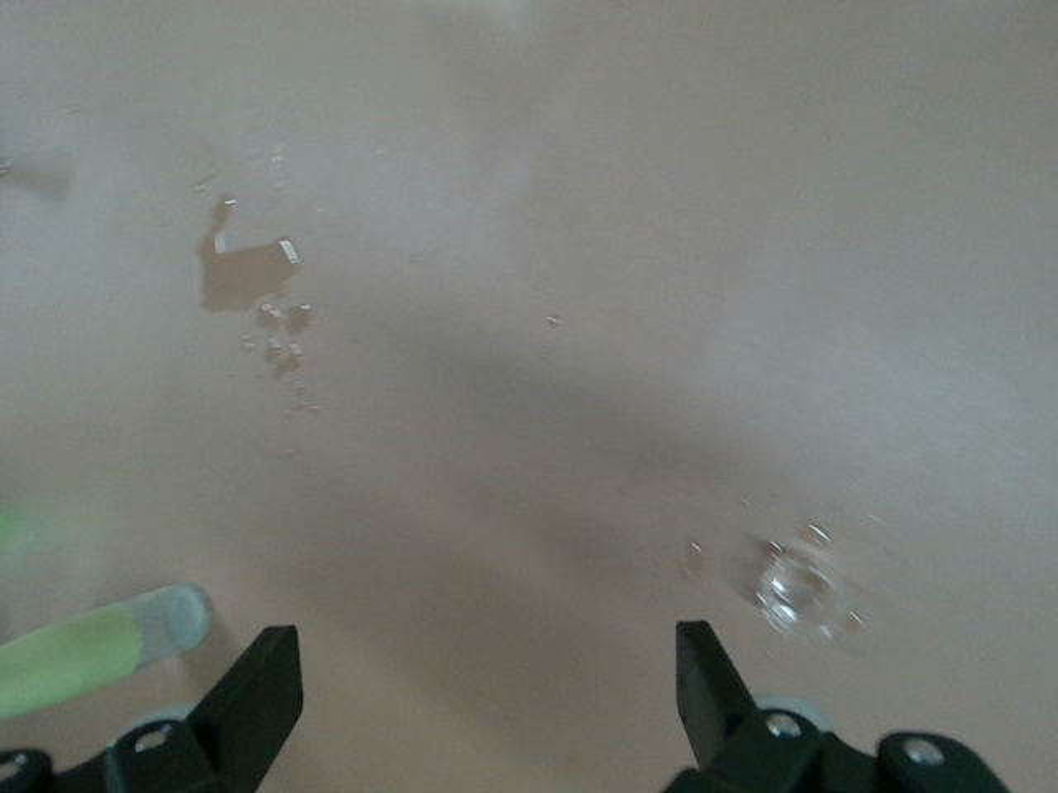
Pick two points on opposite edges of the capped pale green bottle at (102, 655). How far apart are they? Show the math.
Physical size ~ 6.9 cm
Endpoints: (88, 613), (112, 683)
Size in pixels = sqrt((112 - 88)**2 + (683 - 613)**2) = 74 px
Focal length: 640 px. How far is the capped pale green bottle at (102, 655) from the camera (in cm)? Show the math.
Distance = focal length * physical size / size in pixels = 640 * 6.9 / 74 = 59.7 cm
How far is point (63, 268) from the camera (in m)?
0.78
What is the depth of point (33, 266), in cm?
80.5
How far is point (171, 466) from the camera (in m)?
0.72
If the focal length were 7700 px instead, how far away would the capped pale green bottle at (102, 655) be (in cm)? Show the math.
Distance = focal length * physical size / size in pixels = 7700 * 6.9 / 74 = 718.0 cm
